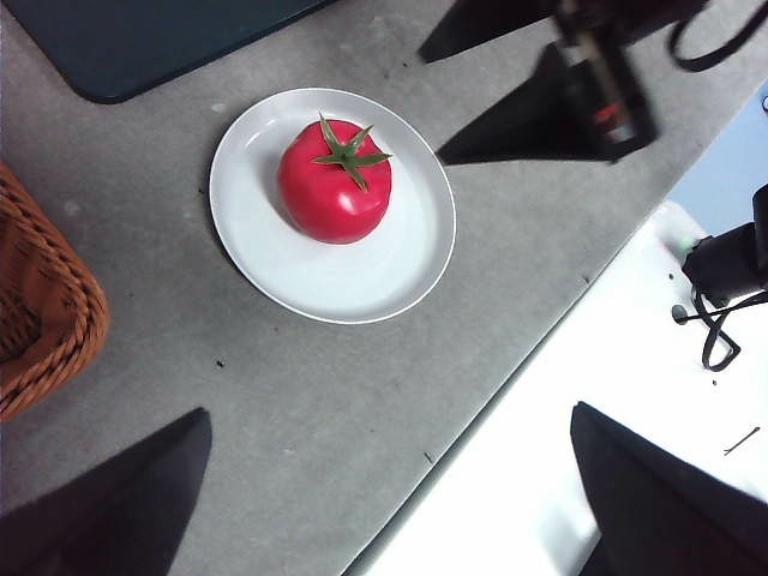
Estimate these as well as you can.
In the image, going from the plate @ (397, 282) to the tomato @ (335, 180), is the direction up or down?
Up.
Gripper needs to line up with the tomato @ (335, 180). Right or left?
Left.
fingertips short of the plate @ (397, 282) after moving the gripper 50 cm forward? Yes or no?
No.
